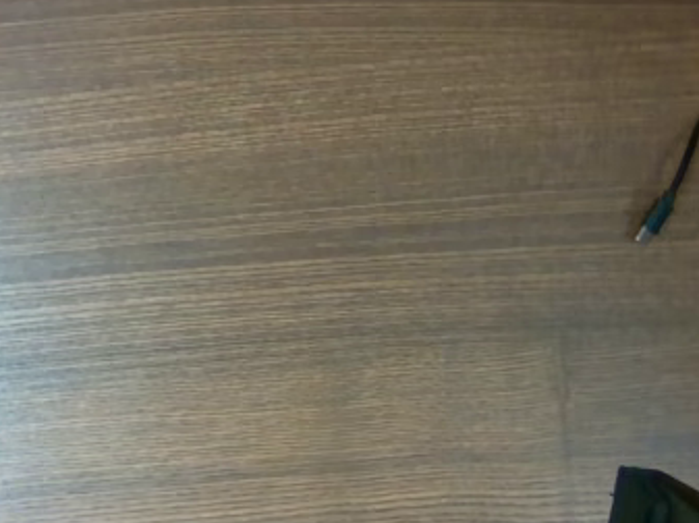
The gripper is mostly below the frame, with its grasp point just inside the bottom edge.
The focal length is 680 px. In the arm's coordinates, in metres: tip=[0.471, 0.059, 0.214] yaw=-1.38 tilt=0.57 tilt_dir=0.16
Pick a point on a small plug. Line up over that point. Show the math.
Small plug: pixel (662, 210)
Where the gripper would land: (292, 396)
Offset right in the image ≈ 0.176 m
Offset up in the image ≈ 0.089 m
Image right, in the arm's axes = (cos(yaw), sin(yaw)) = (cos(-1.38), sin(-1.38)) = (0.190, -0.982)
Image up, in the arm's axes = (-sin(yaw), cos(yaw)) = (0.982, 0.190)
Move = offset right × image right + offset up × image up = 0.176 × (0.190, -0.982) + 0.089 × (0.982, 0.190) = (0.121, -0.156) m
Target = tip + move = (0.471, 0.059) + (0.121, -0.156) = (0.592, -0.097) m
Length of the move = √(0.121² + (-0.156)²) = 0.197 m
Lined up before moving (within 0.02 m)? 0.197 ≥ 0.02, so no
